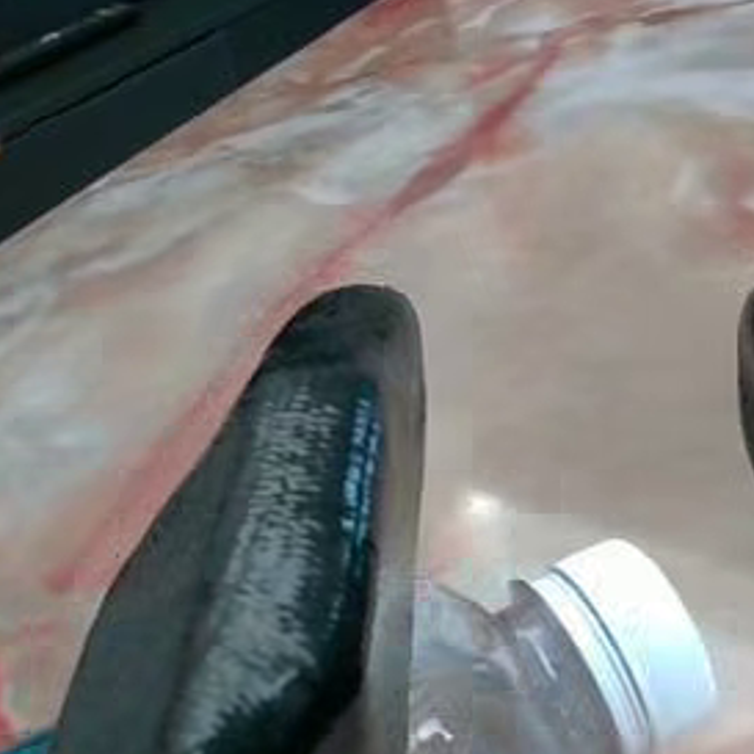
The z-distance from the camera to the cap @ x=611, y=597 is 148 mm.
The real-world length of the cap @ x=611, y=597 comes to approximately 27 mm.
